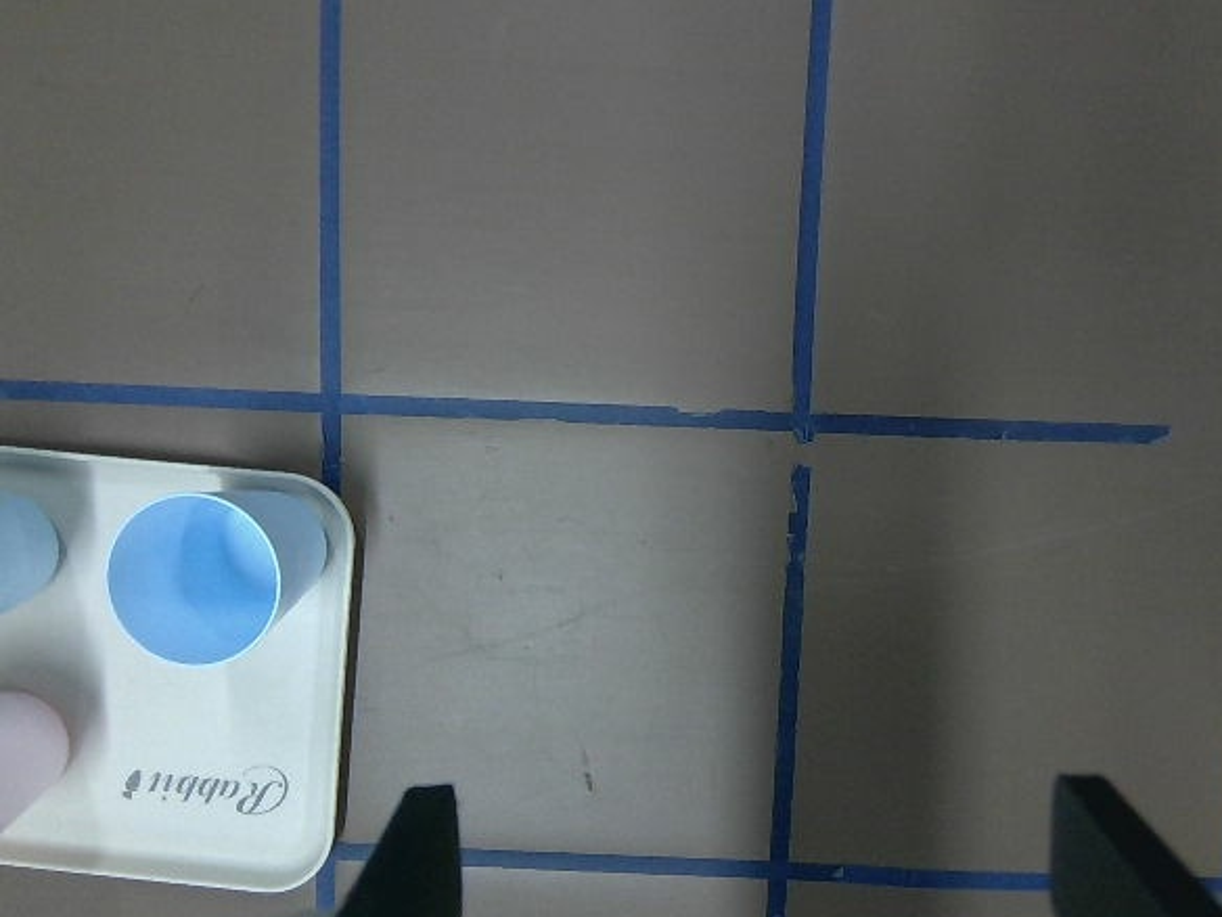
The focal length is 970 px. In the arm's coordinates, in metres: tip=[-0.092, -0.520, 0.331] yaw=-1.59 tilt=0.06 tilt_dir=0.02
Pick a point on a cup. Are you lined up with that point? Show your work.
Cup: pixel (206, 568)
Going straight down, the gripper lands at: (707, 527)
Offset right in the image ≈ -0.247 m
Offset up in the image ≈ -0.013 m
Image right, in the arm's axes = (cos(yaw), sin(yaw)) = (cos(-1.59), sin(-1.59)) = (-0.019, -1.000)
Image up, in the arm's axes = (-sin(yaw), cos(yaw)) = (1.000, -0.019)
Move = offset right · image right + offset up · image up = -0.247 · (-0.019, -1.000) + (-0.013) · (1.000, -0.019) = (-0.008, 0.247) m
Target = tip + move = (-0.092, -0.520) + (-0.008, 0.247) = (-0.100, -0.273) m
Length of the move = √((-0.008)² + 0.247²) = 0.247 m
Lined up (within 0.02 m)? 0.247 ≥ 0.02, so no
